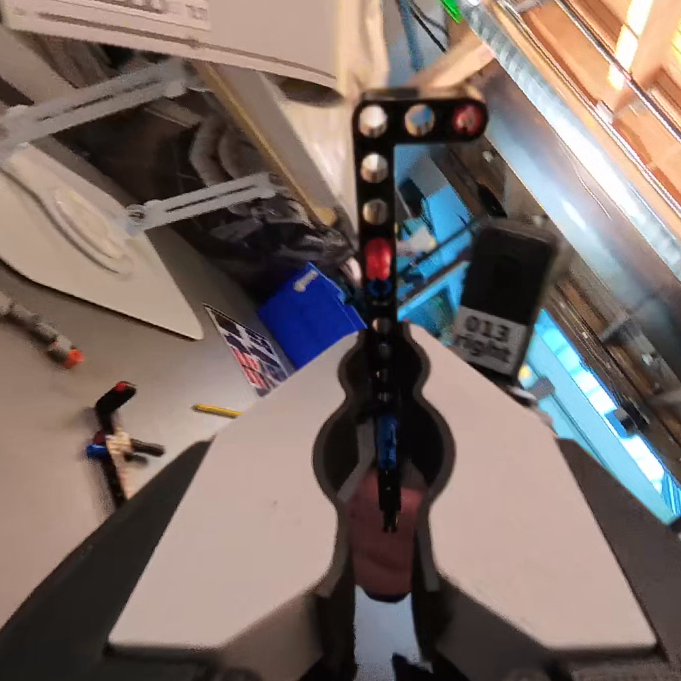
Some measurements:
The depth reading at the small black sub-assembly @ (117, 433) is 29.2 cm.
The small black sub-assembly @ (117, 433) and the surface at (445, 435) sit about 24.0 cm from each other.
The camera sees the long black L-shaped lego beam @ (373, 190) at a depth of 10.7 cm.
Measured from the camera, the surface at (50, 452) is 25.4 cm away.
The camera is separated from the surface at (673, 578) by 6.4 cm.
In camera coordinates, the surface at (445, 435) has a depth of 9.3 cm.
